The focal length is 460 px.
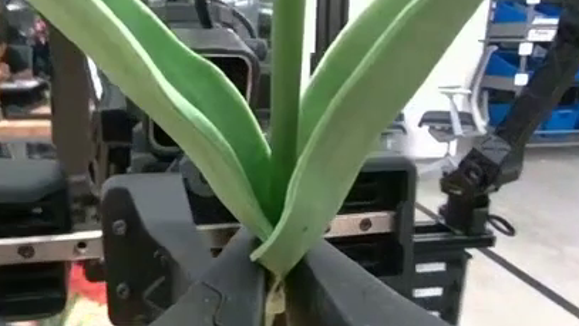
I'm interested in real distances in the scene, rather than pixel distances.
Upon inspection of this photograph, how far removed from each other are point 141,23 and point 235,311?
0.173 feet

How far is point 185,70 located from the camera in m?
0.086

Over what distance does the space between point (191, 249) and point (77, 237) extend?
0.194 feet

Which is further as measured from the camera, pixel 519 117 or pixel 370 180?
pixel 519 117

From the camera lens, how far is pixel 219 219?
19.4 cm

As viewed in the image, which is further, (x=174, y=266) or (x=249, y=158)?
(x=174, y=266)

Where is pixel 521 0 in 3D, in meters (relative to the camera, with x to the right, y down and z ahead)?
(2.202, -1.555, 4.676)

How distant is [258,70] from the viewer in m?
0.203

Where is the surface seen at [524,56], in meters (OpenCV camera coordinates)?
(2.071, -0.950, 4.350)

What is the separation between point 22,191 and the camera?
0.161 metres

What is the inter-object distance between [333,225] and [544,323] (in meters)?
2.326

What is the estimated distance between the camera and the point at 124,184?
16.5cm

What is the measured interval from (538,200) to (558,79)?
11.386ft

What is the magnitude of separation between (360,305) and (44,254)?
0.146 metres

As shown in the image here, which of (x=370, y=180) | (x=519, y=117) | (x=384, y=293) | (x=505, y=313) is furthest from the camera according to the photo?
(x=505, y=313)

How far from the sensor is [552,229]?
10.363 feet

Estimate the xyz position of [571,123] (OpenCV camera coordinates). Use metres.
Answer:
(2.818, -0.401, 4.975)

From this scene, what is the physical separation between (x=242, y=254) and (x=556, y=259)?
309.2 centimetres

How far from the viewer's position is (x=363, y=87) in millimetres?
77

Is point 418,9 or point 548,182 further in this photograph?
point 548,182

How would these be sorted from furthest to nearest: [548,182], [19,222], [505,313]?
[548,182] > [505,313] > [19,222]

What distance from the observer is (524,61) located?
171.79 inches

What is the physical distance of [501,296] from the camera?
2.344 m
